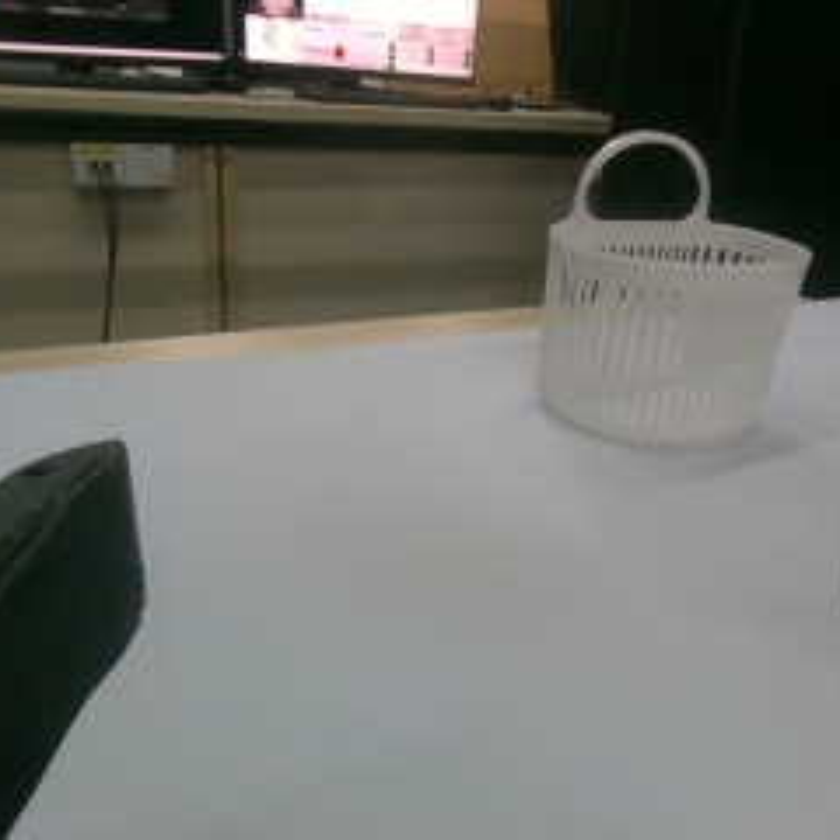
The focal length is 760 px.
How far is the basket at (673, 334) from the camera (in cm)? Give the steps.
Real span ≈ 12.2 cm
Edge pixels: (546, 256), (782, 333)
Apparent span = √((782 - 546)² + (333 - 256)²) = 248 px
Distance from the camera = focal length · real span / apparent span = 760 · 12.2 / 248 = 37.4 cm
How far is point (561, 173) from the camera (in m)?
1.760
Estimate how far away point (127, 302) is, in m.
1.461
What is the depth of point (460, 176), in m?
1.658
